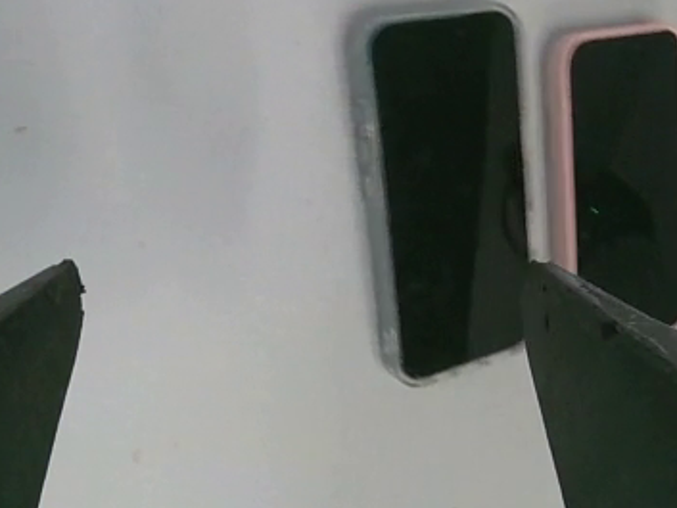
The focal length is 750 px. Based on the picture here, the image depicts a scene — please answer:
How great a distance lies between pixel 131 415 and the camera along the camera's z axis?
0.271 meters

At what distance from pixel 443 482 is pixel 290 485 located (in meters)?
0.076

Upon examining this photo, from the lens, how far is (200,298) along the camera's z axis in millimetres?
274

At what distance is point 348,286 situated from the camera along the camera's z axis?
0.989 feet

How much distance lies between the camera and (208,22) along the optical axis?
0.836 ft

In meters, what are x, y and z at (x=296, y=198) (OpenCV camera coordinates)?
(-0.016, -0.021, 0.284)

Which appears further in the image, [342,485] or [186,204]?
[342,485]

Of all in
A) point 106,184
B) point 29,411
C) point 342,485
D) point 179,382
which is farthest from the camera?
point 342,485

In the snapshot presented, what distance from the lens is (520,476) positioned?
1.201 ft

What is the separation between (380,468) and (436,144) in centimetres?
13.9

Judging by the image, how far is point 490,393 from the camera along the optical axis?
347mm

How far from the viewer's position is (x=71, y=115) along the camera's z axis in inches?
9.48

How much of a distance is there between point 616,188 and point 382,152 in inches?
4.86

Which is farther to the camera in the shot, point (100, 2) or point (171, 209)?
point (171, 209)

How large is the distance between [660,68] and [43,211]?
27.3 cm

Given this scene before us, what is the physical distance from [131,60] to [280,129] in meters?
0.060

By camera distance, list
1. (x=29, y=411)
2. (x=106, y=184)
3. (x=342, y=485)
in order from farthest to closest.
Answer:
(x=342, y=485) > (x=106, y=184) > (x=29, y=411)

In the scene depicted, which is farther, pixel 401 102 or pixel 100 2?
pixel 401 102

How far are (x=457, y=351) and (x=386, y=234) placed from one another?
0.064 metres

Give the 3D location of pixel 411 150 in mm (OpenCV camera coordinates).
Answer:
(28, -41, 292)

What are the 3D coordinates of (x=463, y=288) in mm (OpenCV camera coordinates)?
(52, 14, 317)

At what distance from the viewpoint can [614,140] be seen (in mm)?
337

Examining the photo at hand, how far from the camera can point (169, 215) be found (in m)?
0.263
